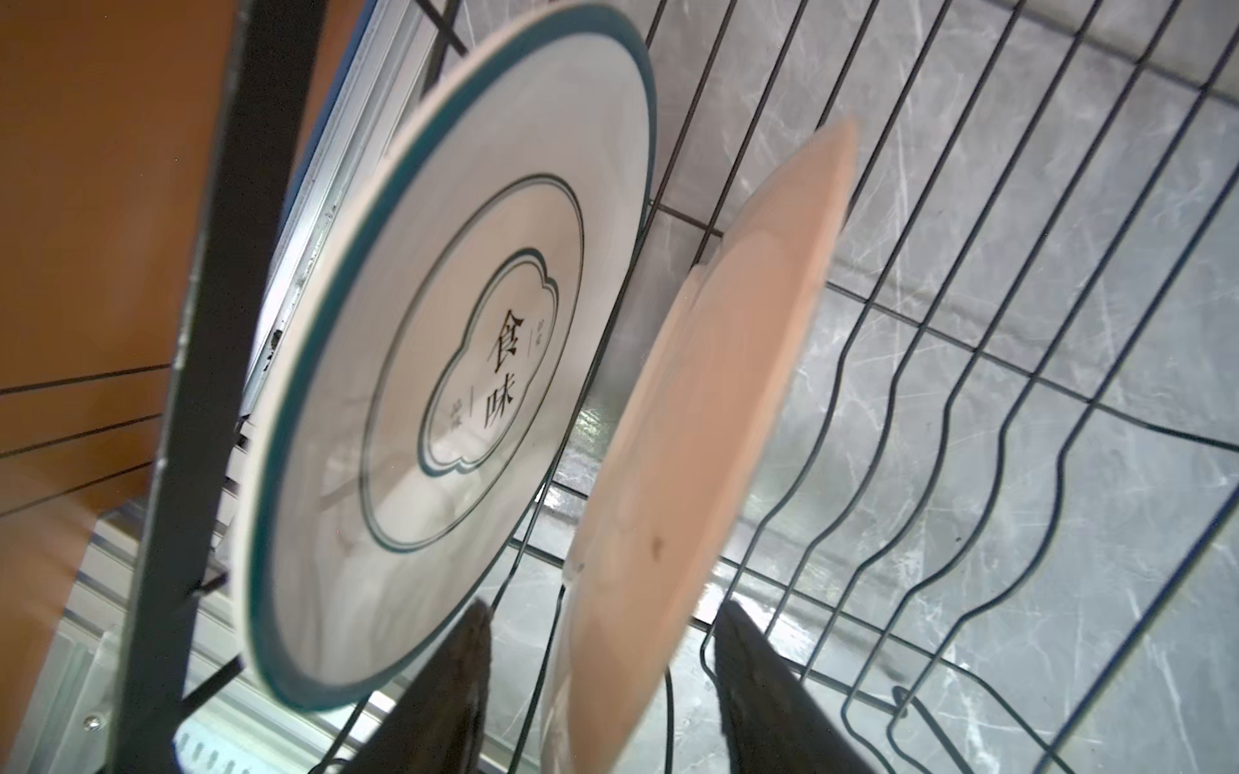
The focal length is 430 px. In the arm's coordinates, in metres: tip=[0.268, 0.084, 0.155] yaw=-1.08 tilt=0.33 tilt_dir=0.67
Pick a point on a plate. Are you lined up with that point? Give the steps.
Plate: pixel (445, 337)
Spot straight below the gripper: (600, 631)
Error right in the picture ≈ -0.038 m
Error up in the picture ≈ 0.059 m
Picture right, in the arm's axes = (cos(yaw), sin(yaw)) = (cos(-1.08), sin(-1.08)) = (0.471, -0.882)
Picture up, in the arm's axes = (-sin(yaw), cos(yaw)) = (0.882, 0.471)
Move = error right · picture right + error up · picture up = -0.038 · (0.471, -0.882) + 0.059 · (0.882, 0.471) = (0.034, 0.061) m
Target = tip + move = (0.268, 0.084) + (0.034, 0.061) = (0.302, 0.145) m
Length of the move = √(0.034² + 0.061²) = 0.070 m
Lined up (within 0.02 m)? 0.070 ≥ 0.02, so no
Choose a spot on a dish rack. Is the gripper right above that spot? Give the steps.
Dish rack: pixel (978, 557)
Spot straight below the gripper: (600, 631)
Error right in the picture ≈ 0.195 m
Error up in the picture ≈ -0.057 m (as if seen from straight overhead; perspective puts the point's pixel above the landing spot)
Picture right, in the arm's axes = (cos(yaw), sin(yaw)) = (cos(-1.08), sin(-1.08)) = (0.471, -0.882)
Picture up, in the arm's axes = (-sin(yaw), cos(yaw)) = (0.882, 0.471)
Move = error right · picture right + error up · picture up = 0.195 · (0.471, -0.882) + (-0.057) · (0.882, 0.471) = (0.042, -0.199) m
Target = tip + move = (0.268, 0.084) + (0.042, -0.199) = (0.310, -0.115) m
Length of the move = √(0.042² + (-0.199)²) = 0.203 m
Lined up (within 0.02 m)? 0.203 ≥ 0.02, so no
